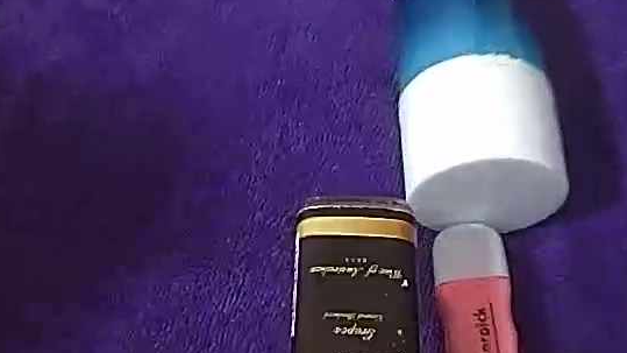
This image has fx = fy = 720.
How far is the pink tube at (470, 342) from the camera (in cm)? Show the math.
Actual size ≈ 1.5 cm
Edge pixels: (444, 347), (516, 335)
Apparent size = sqrt((516 - 444)^2 + (347 - 335)^2) = 73 px
Distance from the camera = focal length * actual size / apparent size = 720 * 1.5 / 73 = 14.8 cm
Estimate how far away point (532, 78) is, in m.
0.152
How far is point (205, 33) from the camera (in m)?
0.209
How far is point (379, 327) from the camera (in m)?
0.120
